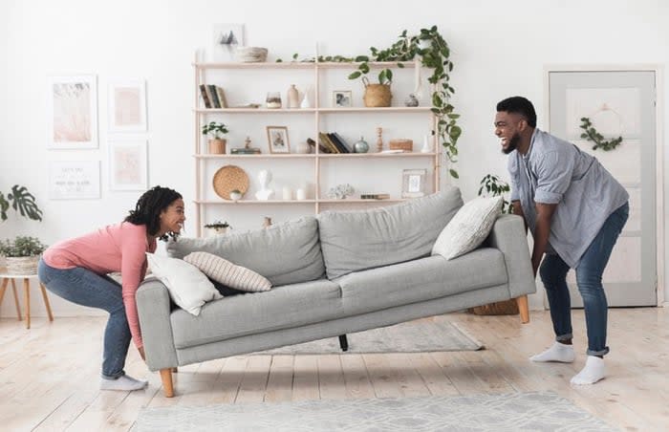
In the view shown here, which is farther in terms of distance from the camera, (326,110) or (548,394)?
(326,110)

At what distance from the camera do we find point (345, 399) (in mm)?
3631

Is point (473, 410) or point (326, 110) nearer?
point (473, 410)

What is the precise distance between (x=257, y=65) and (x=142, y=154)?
117 cm

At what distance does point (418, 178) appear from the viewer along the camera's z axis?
655 centimetres

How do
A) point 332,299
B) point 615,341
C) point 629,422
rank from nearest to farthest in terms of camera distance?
point 629,422
point 332,299
point 615,341

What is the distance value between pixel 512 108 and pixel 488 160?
101 inches

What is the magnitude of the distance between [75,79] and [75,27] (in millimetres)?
421

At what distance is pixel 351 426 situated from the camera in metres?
3.20

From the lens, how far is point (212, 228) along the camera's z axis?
20.6ft

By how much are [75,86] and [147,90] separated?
0.58 meters

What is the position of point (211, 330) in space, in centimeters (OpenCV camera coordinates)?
(-57, 53, 375)

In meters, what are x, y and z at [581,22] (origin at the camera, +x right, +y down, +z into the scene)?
(1.99, -1.56, 6.54)

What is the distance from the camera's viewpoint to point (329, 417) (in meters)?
3.35

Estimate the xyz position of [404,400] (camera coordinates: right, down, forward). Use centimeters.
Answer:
(31, 82, 358)

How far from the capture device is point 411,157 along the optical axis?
6566 mm

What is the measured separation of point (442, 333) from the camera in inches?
212

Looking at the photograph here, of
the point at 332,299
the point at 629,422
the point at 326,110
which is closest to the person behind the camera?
the point at 629,422

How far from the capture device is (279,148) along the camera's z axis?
650cm

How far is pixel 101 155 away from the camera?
6.54 meters

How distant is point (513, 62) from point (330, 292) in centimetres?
345

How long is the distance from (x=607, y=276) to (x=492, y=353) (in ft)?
7.61

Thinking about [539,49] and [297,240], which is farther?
[539,49]
